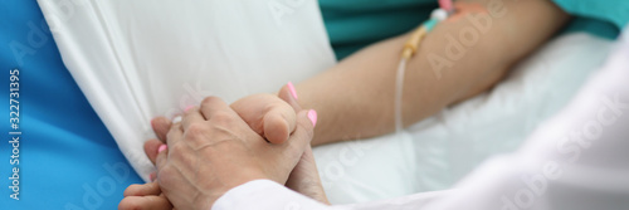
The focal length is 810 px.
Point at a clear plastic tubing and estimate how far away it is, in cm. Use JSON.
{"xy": [399, 94], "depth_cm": 98.5}
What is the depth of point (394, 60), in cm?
98.8
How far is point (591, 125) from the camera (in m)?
0.631
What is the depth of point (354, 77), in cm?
96.4
